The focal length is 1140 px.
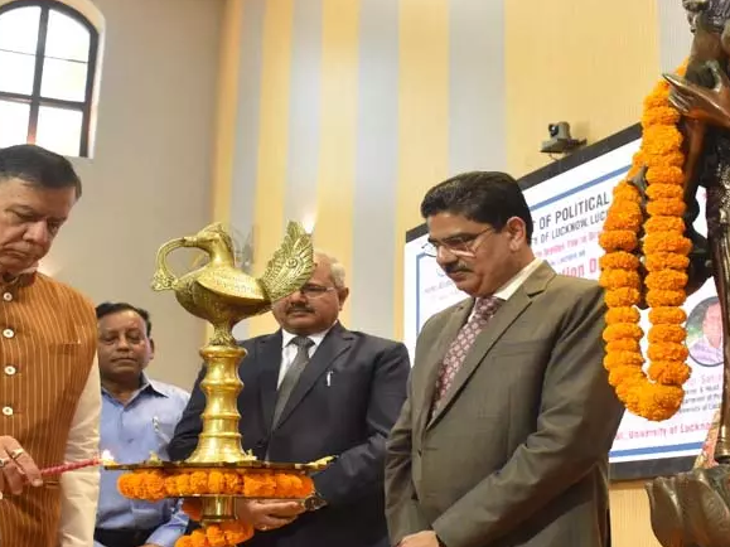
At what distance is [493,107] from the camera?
5.44 meters

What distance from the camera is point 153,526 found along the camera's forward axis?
3.14m

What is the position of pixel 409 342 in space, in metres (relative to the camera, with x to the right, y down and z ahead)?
(0.23, 0.35, 5.81)

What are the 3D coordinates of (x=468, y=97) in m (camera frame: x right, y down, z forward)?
(0.52, -0.87, 5.69)

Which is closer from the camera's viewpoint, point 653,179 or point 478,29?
point 653,179

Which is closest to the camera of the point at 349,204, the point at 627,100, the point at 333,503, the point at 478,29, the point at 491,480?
the point at 491,480

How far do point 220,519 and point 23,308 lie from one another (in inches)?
27.8

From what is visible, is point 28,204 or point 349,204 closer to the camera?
point 28,204

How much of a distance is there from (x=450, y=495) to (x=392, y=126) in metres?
4.50

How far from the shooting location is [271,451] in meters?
2.95

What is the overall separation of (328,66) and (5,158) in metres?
5.43

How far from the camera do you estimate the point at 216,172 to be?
9801mm

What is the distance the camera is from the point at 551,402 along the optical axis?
6.86 ft

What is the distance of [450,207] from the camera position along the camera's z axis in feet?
7.45

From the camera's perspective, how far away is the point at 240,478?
1658 millimetres

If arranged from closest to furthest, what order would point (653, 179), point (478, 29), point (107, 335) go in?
1. point (653, 179)
2. point (107, 335)
3. point (478, 29)

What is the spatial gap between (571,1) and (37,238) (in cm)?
329

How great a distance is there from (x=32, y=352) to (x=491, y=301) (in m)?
0.89

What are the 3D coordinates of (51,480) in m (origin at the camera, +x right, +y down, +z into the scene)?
(-0.58, 0.38, 2.11)

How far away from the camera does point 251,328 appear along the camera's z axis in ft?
26.6

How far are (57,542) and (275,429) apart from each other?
2.83 ft

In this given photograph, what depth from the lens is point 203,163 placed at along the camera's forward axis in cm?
994

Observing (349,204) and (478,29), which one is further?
(349,204)
